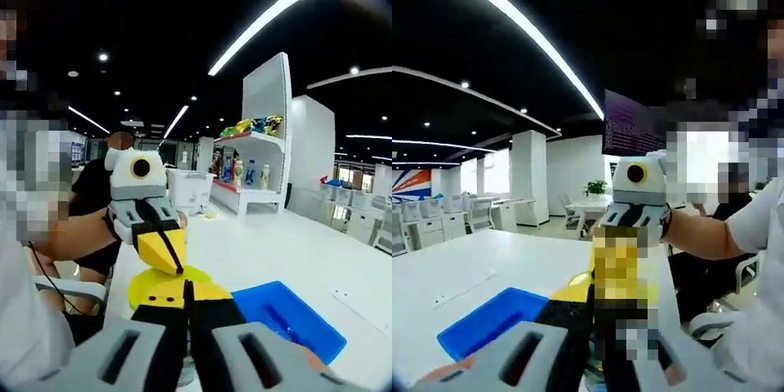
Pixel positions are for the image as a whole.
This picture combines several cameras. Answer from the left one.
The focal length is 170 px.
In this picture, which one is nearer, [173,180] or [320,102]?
[173,180]

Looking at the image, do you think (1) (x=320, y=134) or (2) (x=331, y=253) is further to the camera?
(1) (x=320, y=134)

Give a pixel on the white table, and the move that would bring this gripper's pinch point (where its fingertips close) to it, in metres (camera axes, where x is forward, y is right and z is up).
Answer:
(332, 262), offset (0.348, 0.523, -0.201)

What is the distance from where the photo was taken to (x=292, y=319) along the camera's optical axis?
0.237m

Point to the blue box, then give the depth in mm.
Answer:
[291,320], 239 mm

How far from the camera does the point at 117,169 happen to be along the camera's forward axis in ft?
0.679

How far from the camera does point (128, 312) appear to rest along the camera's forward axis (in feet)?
0.927

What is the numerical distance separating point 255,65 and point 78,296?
340.6cm

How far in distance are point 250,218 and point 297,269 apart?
1.836ft

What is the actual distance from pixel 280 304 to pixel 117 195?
37.3cm

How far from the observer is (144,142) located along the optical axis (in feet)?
17.433

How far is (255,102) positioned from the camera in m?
1.373

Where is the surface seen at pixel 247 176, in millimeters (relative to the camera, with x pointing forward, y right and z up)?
(1415, 433, 170)

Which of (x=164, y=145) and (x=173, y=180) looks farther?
(x=164, y=145)

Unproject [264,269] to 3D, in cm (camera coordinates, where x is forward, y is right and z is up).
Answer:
(48.1, 21.7, -23.4)

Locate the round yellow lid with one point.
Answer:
(139,286)

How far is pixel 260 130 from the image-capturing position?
3.487 ft

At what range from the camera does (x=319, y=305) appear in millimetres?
284

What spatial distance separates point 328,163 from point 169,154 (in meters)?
4.684

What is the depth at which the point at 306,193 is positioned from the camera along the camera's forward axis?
6.269ft
